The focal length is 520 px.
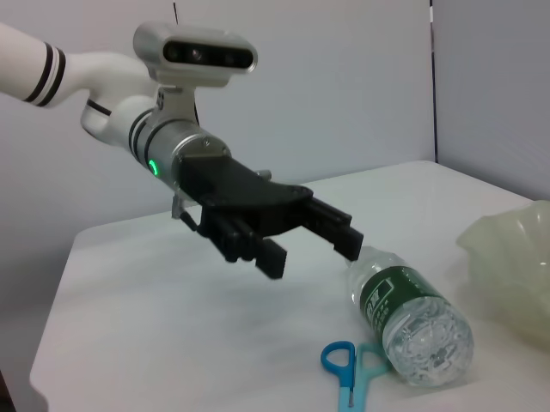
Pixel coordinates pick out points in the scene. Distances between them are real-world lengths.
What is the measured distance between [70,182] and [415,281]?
608 mm

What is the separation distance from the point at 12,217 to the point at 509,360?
721mm

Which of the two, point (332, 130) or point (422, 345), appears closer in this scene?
point (422, 345)

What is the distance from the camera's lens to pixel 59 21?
74.5 cm

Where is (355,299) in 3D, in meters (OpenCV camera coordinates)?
(0.064, 0.079, 0.449)

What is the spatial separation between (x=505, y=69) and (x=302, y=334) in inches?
18.85

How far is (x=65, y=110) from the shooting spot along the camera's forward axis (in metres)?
0.783

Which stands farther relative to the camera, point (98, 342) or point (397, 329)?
point (98, 342)

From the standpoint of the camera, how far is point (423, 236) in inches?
24.35

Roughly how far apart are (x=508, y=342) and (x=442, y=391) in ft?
0.264

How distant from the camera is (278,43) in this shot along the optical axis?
0.816 meters

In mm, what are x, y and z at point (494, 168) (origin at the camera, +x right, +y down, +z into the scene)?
(317, -57, 778)

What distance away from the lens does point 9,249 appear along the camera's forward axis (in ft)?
2.690

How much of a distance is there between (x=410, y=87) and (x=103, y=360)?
658 millimetres

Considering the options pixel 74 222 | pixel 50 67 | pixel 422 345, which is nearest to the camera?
pixel 422 345

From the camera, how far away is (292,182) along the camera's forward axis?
2.940 feet

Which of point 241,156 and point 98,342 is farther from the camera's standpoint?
point 241,156

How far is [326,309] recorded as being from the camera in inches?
19.27

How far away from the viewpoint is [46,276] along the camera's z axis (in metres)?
0.847

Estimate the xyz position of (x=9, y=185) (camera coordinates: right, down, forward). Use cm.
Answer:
(-40.7, -3.2, 79.1)

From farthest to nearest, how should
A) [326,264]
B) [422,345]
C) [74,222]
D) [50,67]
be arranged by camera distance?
[74,222]
[326,264]
[50,67]
[422,345]

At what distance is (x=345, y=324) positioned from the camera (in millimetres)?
461

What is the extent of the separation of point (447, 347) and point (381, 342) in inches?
1.96
